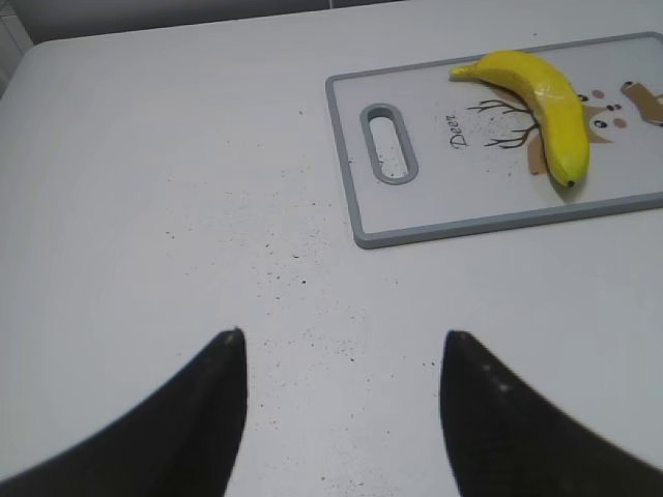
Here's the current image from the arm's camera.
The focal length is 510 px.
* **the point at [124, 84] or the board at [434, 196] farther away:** The point at [124, 84]
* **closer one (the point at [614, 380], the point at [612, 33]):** The point at [614, 380]
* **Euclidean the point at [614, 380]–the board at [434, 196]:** 18.6 centimeters
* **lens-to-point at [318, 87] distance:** 53.8 centimeters
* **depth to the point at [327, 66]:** 55.8 centimeters
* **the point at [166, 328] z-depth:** 37.5 centimeters
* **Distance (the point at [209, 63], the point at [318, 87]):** 13.5 centimeters
